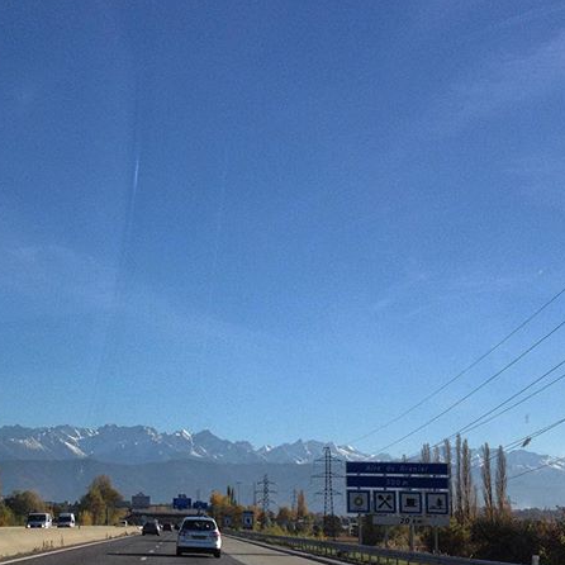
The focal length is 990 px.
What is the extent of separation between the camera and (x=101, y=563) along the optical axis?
1130 inches

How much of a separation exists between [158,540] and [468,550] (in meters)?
21.9

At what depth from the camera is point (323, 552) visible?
50.0m

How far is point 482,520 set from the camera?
59.6m

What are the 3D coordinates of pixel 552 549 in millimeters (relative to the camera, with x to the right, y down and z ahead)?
(13048, 12893, 48024)

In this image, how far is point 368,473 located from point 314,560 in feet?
28.7

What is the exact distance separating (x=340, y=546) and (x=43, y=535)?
516 inches

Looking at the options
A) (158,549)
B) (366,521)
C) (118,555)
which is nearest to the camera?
(118,555)

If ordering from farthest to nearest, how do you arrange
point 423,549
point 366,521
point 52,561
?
point 366,521
point 423,549
point 52,561

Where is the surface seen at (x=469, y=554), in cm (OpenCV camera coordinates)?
(974, 1420, 5174)

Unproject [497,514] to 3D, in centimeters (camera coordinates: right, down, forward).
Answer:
(1407, 1527, 6514)

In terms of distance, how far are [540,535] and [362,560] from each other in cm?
1666

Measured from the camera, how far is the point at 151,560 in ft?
103

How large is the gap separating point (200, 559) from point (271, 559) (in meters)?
4.59

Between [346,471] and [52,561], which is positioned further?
[346,471]

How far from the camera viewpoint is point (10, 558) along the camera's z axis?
29.9m

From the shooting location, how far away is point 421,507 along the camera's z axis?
40981mm

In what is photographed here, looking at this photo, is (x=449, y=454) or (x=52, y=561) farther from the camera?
(x=449, y=454)

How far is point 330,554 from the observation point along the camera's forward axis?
159 feet

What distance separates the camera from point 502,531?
182 ft

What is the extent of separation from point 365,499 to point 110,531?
33626mm

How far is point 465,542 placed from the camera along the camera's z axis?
52.5m
